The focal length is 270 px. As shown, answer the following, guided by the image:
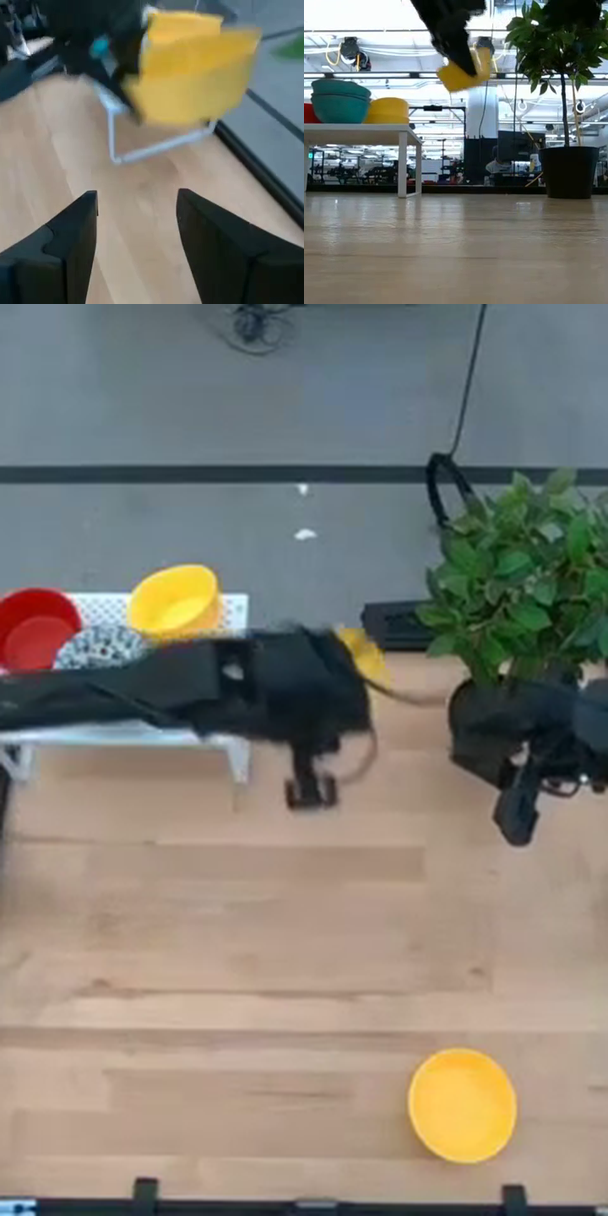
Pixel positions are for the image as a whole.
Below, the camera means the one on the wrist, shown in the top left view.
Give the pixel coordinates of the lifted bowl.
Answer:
[187,63]

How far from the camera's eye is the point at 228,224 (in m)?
0.078

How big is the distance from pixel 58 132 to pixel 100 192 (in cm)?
16.9

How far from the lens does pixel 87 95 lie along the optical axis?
61.3 centimetres

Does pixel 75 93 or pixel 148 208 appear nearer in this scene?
pixel 148 208

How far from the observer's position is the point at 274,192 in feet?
1.547

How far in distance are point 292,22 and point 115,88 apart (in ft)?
10.368

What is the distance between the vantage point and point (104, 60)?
218mm

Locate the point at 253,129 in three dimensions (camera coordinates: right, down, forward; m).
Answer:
(0.631, -0.141, 1.847)

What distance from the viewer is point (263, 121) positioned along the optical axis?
6.237 ft

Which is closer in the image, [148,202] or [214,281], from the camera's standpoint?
[214,281]

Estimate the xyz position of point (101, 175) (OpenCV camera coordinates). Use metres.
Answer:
(-0.090, 0.041, 0.476)

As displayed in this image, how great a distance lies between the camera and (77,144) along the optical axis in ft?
1.692

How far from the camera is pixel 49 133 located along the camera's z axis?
52.8cm

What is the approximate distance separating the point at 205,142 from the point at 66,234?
0.498 meters

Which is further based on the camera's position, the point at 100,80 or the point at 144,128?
the point at 144,128

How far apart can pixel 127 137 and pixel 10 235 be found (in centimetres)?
27.2

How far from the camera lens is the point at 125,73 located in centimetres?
22.1
